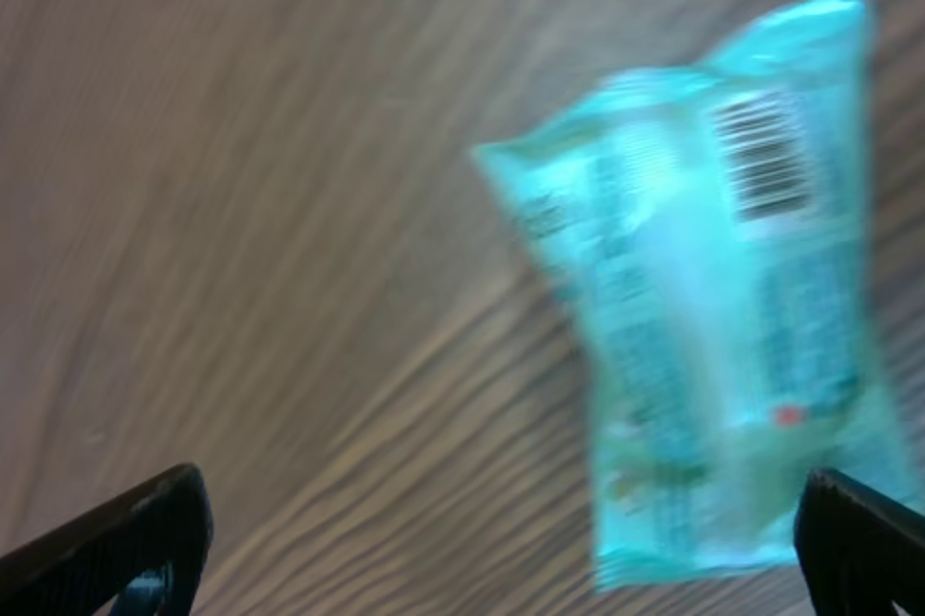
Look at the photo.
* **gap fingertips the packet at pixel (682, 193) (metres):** 0.095
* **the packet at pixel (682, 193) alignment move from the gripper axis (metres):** right by 0.046 and up by 0.026
